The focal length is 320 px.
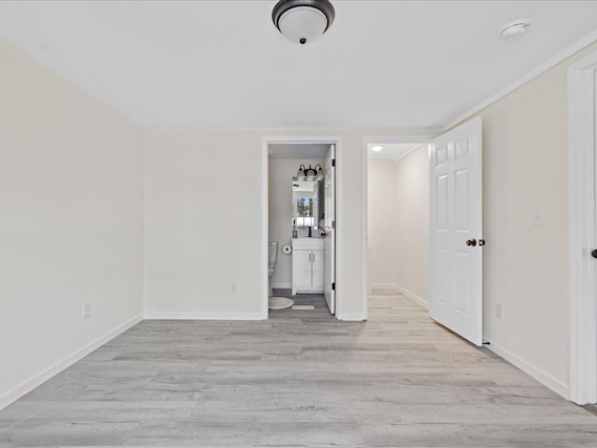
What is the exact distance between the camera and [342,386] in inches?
83.1

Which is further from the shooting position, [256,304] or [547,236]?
[256,304]

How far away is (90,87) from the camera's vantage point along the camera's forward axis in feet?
8.25

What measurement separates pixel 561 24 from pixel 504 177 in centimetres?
115

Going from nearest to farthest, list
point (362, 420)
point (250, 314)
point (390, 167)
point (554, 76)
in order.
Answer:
point (362, 420) < point (554, 76) < point (250, 314) < point (390, 167)

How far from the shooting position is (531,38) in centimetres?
187

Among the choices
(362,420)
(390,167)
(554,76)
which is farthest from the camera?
(390,167)

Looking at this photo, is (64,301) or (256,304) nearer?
(64,301)

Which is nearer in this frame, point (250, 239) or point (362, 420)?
point (362, 420)

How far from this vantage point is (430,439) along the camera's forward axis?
5.29 ft

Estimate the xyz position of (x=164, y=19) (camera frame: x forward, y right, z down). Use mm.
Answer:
(1671, -712, -1084)

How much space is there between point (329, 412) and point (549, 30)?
2.50 metres

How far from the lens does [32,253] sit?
81.3 inches

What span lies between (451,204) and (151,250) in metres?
3.25

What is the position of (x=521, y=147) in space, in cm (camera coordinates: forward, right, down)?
(241, 169, -58)

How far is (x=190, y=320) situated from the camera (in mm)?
3550

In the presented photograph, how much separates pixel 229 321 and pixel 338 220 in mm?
1672

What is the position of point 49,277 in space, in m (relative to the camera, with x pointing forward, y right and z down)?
(2.22, -1.75, 0.38)

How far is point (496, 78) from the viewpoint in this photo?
7.79ft

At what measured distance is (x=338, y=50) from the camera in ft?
6.49

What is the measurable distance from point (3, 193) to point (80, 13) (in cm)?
112

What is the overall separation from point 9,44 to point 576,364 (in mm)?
3929

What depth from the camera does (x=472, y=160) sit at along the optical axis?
9.14ft
